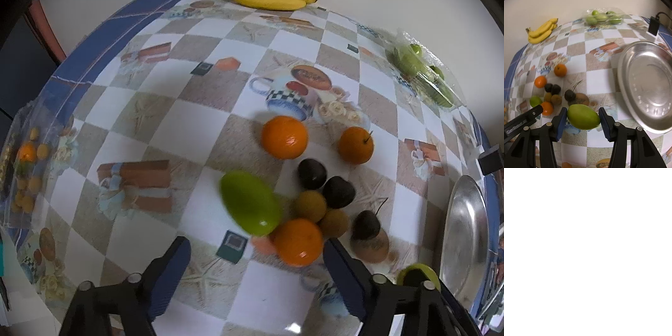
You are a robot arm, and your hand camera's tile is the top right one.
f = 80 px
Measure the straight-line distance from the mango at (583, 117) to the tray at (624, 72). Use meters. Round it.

Roughly 0.13 m in a straight line.

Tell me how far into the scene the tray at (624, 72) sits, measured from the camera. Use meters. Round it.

Its depth is about 0.16 m.

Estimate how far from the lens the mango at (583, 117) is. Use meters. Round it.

0.09 m from the camera.

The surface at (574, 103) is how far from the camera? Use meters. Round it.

About 0.18 m.

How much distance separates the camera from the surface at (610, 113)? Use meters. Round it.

I'd say 0.15 m.

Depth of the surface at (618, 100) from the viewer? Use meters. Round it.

It's roughly 0.16 m from the lens.

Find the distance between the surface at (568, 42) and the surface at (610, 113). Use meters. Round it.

I'd say 0.28 m.

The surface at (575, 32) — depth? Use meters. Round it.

Depth: 0.29 m.

